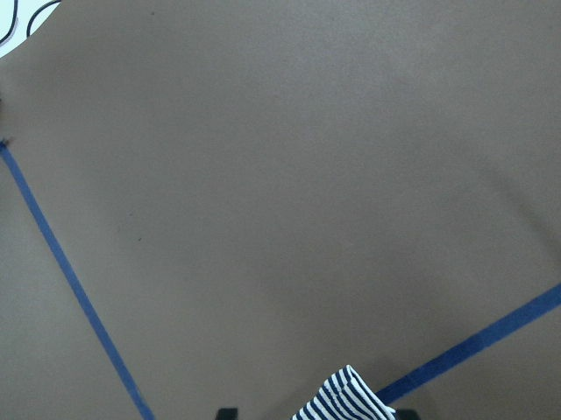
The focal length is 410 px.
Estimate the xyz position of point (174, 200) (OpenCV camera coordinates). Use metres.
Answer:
(-0.081, -0.006, 0.307)

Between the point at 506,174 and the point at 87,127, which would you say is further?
the point at 87,127

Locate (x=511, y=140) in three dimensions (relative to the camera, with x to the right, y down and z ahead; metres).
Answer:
(0.134, -0.040, 0.235)

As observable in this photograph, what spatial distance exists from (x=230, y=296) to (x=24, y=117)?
24.9 centimetres

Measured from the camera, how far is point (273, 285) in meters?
0.279

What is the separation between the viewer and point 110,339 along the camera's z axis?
32.1cm

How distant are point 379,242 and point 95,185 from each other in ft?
0.755

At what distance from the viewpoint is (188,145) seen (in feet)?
1.001

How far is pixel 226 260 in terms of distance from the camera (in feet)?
0.956

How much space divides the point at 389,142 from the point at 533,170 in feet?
0.270

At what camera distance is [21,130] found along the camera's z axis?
35.9 cm

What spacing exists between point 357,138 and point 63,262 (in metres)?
0.260

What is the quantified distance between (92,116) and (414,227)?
267 mm

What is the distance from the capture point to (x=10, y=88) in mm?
362

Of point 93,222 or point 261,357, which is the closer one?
point 261,357

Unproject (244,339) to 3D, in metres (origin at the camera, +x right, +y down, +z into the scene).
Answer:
(-0.026, 0.092, 0.284)

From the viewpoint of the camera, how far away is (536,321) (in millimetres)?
228

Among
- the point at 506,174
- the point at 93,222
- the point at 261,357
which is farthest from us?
the point at 93,222

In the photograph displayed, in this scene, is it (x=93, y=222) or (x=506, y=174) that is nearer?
(x=506, y=174)

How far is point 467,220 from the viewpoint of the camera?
24.2cm

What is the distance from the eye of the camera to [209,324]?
0.963 ft

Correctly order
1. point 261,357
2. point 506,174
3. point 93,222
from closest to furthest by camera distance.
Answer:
1. point 506,174
2. point 261,357
3. point 93,222

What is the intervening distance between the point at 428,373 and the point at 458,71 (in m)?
0.185
